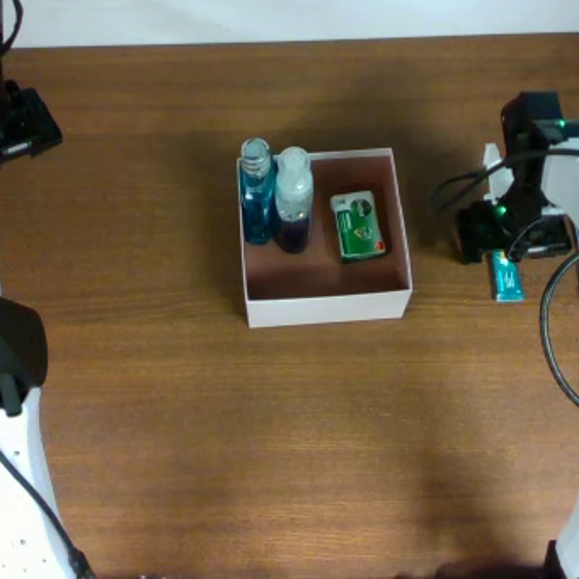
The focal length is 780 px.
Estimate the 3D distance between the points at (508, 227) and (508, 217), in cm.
1.6
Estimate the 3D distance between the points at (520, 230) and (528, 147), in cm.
14.2
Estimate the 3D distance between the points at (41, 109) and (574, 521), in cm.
63.3
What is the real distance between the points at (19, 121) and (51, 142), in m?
0.037
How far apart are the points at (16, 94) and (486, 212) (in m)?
0.523
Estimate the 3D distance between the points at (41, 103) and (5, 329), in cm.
32.0
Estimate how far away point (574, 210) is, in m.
0.676
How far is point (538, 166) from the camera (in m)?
0.733
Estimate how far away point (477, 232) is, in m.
0.887
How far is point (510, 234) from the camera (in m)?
0.868
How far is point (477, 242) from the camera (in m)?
0.886
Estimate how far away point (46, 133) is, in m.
0.769
